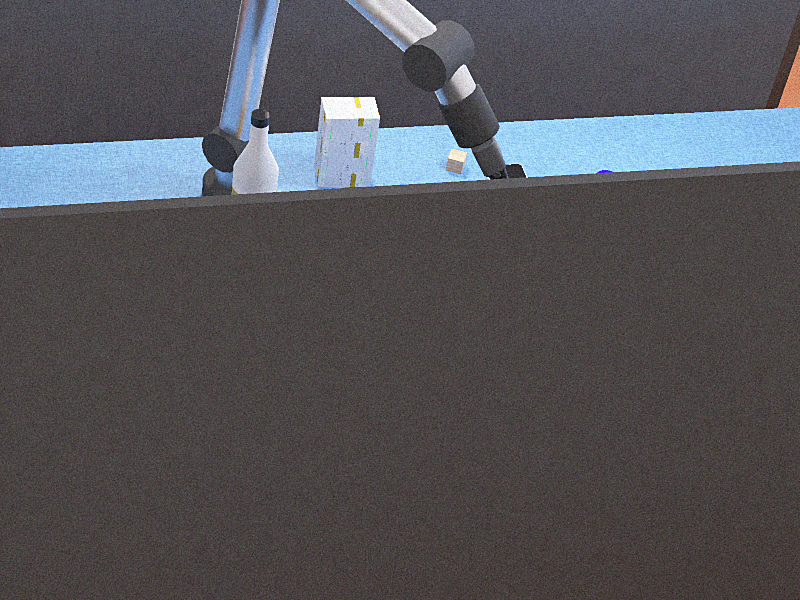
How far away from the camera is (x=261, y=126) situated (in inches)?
107.01

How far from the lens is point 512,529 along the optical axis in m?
2.880

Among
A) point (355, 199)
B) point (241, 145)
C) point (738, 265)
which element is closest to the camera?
point (355, 199)

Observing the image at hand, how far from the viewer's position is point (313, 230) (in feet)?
7.461

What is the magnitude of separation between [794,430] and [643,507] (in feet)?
0.964

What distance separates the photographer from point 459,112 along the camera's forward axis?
2.557m

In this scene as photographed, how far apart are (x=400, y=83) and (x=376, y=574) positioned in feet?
3.616

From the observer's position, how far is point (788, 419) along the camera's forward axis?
2.840 m

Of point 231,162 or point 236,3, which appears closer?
point 231,162

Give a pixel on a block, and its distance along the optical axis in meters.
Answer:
(456, 161), 3.131 meters

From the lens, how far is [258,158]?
2756mm

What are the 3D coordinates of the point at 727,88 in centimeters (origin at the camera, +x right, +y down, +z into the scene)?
(72.8, -47.0, 370.1)

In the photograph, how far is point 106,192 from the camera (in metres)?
2.989

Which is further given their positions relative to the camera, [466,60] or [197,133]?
[197,133]

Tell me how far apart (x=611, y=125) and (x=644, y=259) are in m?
0.898

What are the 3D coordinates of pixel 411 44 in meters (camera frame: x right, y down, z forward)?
(0.018, -0.389, 2.534)

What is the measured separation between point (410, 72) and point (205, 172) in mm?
608

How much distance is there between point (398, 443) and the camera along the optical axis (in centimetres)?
264.1
